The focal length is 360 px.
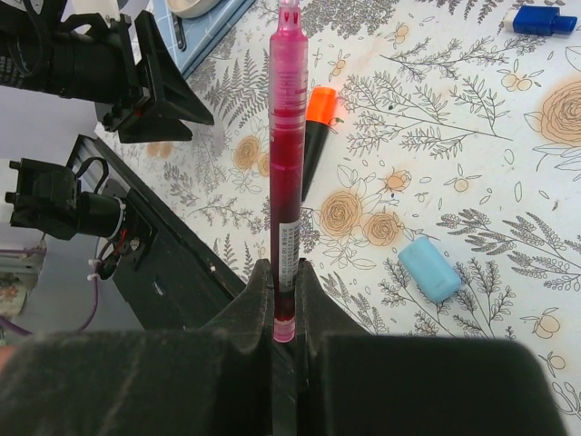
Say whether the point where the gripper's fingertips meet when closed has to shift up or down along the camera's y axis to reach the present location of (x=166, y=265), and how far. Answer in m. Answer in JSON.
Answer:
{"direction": "down", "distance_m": 0.037}

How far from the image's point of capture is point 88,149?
71.4cm

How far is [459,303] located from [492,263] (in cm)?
3.3

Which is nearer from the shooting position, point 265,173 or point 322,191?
point 322,191

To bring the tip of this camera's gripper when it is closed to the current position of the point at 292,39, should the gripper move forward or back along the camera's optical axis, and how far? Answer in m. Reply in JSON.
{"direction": "back", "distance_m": 0.068}

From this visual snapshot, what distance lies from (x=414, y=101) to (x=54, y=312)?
70.8 cm

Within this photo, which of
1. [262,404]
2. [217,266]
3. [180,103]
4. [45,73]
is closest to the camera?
[262,404]

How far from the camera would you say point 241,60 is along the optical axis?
17.25 inches

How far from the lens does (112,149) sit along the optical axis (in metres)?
0.634

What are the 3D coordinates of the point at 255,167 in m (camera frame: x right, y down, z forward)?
(-0.038, -0.058, 0.382)

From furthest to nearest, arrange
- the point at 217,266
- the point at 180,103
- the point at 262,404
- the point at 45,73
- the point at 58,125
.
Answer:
1. the point at 58,125
2. the point at 217,266
3. the point at 180,103
4. the point at 45,73
5. the point at 262,404

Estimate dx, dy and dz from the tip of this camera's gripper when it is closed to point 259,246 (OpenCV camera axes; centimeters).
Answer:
(-3.0, 0.5, 20.6)

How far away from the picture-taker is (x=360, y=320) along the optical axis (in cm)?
27.2

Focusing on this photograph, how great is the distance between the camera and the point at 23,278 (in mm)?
759

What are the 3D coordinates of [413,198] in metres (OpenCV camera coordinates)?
(0.091, -0.018, 0.265)

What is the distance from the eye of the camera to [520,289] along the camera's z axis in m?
0.212

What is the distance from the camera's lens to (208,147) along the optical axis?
445mm

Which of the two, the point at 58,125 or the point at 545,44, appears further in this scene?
the point at 58,125

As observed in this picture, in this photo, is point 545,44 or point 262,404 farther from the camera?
point 545,44

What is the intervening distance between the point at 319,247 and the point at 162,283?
240 millimetres

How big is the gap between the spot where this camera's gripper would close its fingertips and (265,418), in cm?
8.3

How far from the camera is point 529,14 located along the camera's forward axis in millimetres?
227

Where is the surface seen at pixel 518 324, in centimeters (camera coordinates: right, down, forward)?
(13.5, 6.1, 20.9)

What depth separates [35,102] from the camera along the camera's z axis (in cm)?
66.4

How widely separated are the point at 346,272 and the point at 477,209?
10.7 centimetres

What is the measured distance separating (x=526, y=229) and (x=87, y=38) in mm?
376

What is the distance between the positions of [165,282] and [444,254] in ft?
1.104
